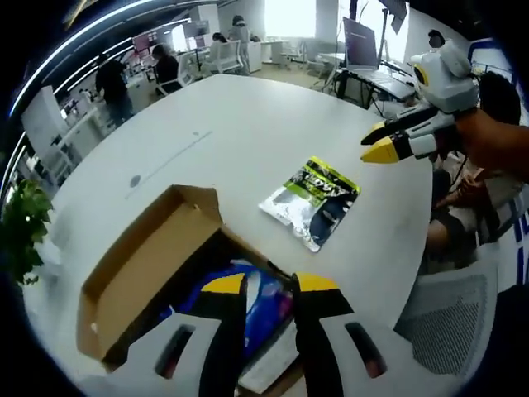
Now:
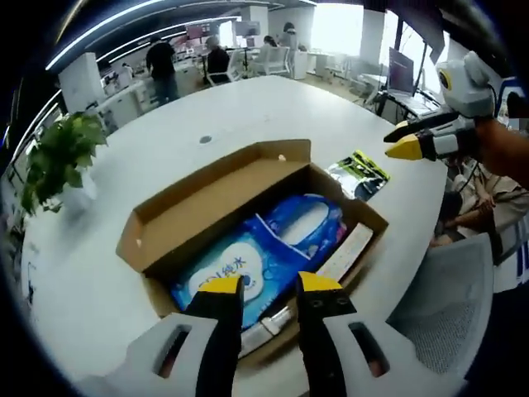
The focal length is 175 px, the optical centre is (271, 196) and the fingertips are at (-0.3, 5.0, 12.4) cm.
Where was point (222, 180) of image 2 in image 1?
[151, 239]
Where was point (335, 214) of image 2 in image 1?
[272, 290]
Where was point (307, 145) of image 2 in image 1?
[213, 196]
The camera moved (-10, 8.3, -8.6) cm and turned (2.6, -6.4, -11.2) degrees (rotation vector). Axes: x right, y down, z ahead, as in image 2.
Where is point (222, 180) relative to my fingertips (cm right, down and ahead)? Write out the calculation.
In image 1: (151, 239)
Lens distortion: too large to triangulate
Depth: about 33.5 cm
Right of the camera: about -9.5 cm
Down from the camera: about -3.2 cm
Offset = (right, down, depth) - fingertips = (-9.5, -3.2, 33.5) - (-0.3, 5.0, 12.4) = (-9.2, -8.2, 21.1) cm
Would closing now pinch that exact spot? no
